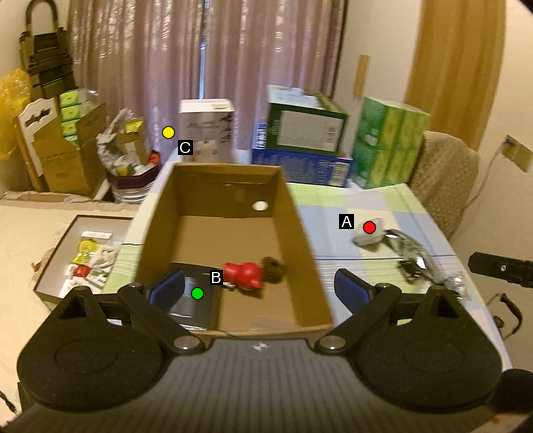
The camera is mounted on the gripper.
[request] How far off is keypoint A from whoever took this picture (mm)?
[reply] That's 495 mm.
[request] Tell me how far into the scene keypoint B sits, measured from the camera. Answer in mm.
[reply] I'd say 327 mm.
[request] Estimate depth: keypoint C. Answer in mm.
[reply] 1583 mm.
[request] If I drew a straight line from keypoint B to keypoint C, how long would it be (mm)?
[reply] 1519 mm
